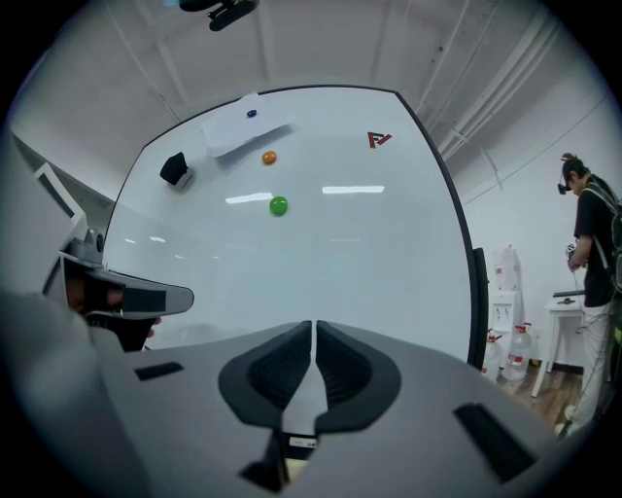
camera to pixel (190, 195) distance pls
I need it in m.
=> About 0.257 m from the camera.
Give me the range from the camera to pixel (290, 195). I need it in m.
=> It's about 0.240 m away.
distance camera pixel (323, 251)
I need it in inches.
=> 8.5 in from the camera.
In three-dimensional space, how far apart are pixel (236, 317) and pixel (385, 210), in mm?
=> approx 291 mm
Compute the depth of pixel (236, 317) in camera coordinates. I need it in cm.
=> I'd estimate 19.7 cm.
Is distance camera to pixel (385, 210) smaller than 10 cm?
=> No.
